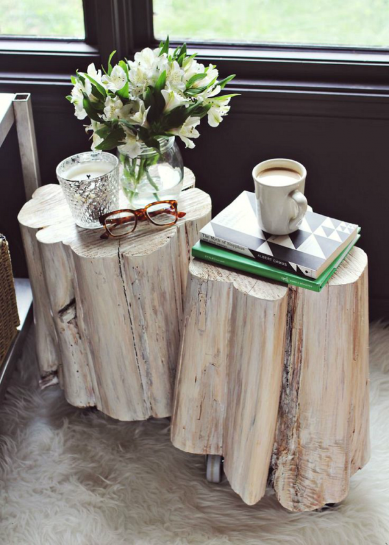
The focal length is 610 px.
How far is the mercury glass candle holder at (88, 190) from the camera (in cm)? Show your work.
Opposite edges: (88, 151), (88, 229)
Physical span ≈ 15.5 cm
Span in pixels = 229 − 151 = 78 px
Depth = focal length × physical span ÷ span in pixels = 610 × 15.5 ÷ 78 = 121.2 cm
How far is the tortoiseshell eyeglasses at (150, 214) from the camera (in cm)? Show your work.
Opposite edges: (101, 235), (184, 216)
Physical span ≈ 17.1 cm
Span in pixels = √((184 − 101)² + (235 − 216)²) = 85 px
Depth = focal length × physical span ÷ span in pixels = 610 × 17.1 ÷ 85 = 122.7 cm
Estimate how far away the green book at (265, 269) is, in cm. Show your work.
Opposite edges: (191, 252), (354, 245)
Physical span ≈ 28.8 cm
Span in pixels = √((354 − 191)² + (252 − 245)²) = 163 px
Depth = focal length × physical span ÷ span in pixels = 610 × 28.8 ÷ 163 = 107.8 cm
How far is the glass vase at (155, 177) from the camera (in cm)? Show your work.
Opposite edges: (120, 179), (184, 167)
Physical span ≈ 13.0 cm
Span in pixels = √((184 − 120)² + (179 − 167)²) = 65 px
Depth = focal length × physical span ÷ span in pixels = 610 × 13.0 ÷ 65 = 122.0 cm
